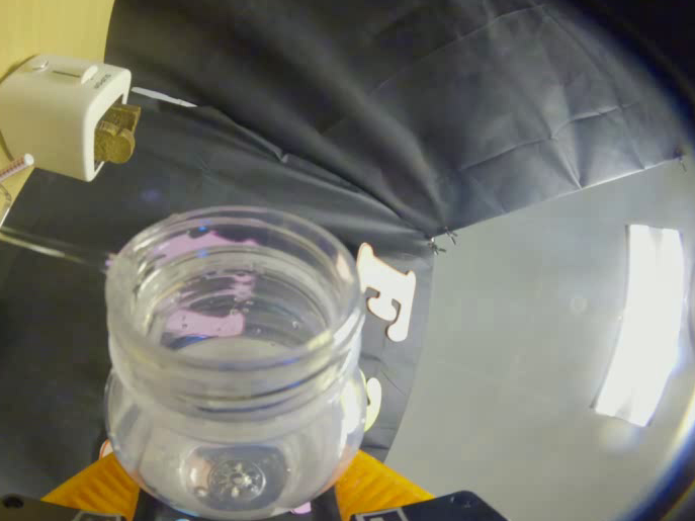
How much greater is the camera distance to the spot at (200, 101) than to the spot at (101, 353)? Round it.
32 cm.

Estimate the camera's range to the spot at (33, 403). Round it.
37 cm.

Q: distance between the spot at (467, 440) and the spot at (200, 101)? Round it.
191 cm.

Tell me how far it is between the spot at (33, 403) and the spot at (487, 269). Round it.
188 cm.

